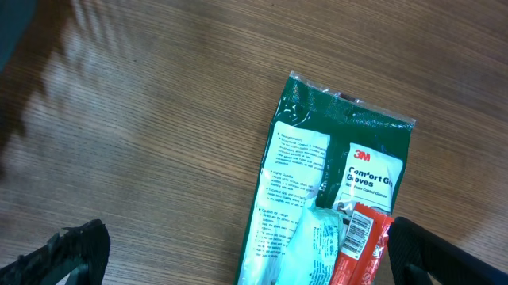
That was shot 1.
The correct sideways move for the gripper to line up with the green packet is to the right.
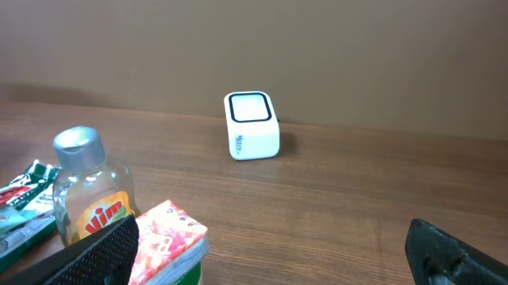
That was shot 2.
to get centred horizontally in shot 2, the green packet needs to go right.
